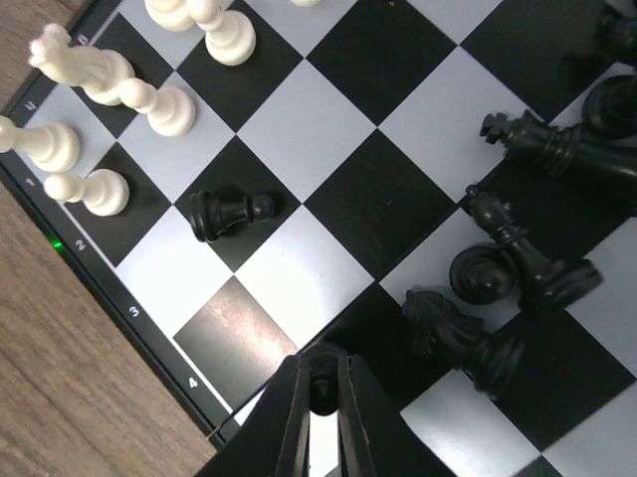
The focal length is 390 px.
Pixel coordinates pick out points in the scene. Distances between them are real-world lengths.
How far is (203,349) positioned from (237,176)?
5.7cm

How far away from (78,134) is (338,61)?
9.5 cm

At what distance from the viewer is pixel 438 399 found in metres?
0.110

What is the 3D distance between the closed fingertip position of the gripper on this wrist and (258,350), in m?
0.034

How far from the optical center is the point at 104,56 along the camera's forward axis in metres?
0.123

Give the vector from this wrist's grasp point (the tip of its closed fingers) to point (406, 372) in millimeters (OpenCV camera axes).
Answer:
(24, 4, 17)

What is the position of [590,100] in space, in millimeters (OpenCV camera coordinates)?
(70, -35, 98)

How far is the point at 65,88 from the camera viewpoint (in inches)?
5.44

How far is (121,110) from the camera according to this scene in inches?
5.23

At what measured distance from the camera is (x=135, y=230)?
0.433 feet

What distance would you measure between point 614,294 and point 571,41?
0.223ft

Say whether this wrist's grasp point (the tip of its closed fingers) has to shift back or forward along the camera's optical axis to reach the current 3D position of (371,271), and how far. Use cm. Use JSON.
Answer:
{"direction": "forward", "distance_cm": 1.9}

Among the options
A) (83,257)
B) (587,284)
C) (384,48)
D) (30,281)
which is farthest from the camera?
(30,281)

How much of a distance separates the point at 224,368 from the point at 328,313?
3.9 cm

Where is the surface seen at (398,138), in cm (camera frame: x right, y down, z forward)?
(2.4, -2.9, 11.2)

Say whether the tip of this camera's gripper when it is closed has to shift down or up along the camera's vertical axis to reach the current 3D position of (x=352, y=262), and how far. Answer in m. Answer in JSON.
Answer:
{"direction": "up", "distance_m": 0.027}

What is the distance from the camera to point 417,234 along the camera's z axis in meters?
0.111

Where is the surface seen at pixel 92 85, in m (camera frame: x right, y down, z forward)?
(-0.070, -0.048, 0.120)

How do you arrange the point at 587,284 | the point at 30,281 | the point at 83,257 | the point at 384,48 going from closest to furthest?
the point at 587,284 → the point at 384,48 → the point at 83,257 → the point at 30,281

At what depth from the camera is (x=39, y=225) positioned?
0.141m

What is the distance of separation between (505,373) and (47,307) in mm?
171

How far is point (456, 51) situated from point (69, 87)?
13.2cm

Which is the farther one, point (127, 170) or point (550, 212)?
point (127, 170)

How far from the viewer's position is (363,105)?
4.50 inches

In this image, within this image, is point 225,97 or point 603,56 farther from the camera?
point 225,97

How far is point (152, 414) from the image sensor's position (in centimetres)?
14.9
